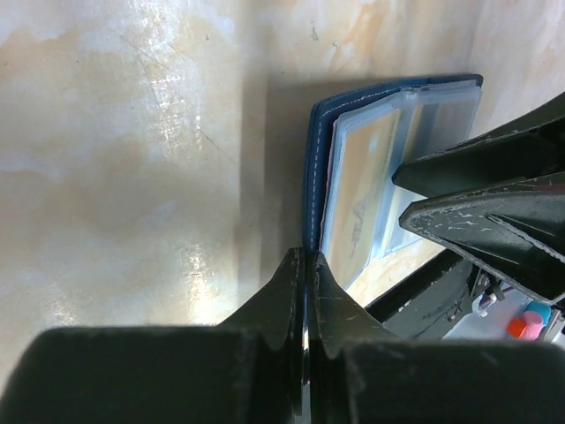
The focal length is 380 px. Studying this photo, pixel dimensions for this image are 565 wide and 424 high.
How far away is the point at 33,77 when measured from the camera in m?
0.090

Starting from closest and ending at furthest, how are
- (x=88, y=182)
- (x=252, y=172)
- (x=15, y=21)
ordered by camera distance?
(x=15, y=21)
(x=88, y=182)
(x=252, y=172)

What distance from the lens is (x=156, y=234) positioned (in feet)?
0.424

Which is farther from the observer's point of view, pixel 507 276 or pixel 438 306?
pixel 438 306

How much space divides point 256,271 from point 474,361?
14.3 centimetres

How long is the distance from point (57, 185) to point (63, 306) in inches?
1.58

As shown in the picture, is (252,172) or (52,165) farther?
(252,172)

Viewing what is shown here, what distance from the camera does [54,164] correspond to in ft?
0.330

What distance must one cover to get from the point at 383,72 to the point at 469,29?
0.227 feet

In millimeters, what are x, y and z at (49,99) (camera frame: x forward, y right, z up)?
(94, -56, 27)

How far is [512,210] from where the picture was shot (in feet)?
0.502

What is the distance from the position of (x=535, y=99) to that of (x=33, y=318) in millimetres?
360

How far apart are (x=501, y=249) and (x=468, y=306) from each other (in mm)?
284

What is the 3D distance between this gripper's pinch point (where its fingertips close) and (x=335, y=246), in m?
0.025

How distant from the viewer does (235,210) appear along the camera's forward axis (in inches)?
5.77

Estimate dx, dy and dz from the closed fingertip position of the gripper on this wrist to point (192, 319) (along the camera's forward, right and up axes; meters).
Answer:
(0.009, -0.046, -0.024)

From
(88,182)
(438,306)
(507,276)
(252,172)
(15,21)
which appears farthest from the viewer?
(438,306)

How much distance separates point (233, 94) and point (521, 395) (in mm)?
114

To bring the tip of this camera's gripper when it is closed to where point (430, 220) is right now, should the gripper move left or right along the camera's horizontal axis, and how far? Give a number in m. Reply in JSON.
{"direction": "right", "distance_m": 0.056}

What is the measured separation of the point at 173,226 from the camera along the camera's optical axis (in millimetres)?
132

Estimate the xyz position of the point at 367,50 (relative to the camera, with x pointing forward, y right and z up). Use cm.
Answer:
(15.4, 3.5, 6.6)

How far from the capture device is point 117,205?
11.6cm

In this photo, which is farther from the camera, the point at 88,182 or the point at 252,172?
the point at 252,172

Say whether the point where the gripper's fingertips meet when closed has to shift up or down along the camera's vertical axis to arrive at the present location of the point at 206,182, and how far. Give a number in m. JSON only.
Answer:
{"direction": "up", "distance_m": 0.029}

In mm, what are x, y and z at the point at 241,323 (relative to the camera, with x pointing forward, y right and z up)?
(79, -8, -23)

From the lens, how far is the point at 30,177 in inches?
3.88

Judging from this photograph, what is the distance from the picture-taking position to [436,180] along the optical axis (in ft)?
0.618
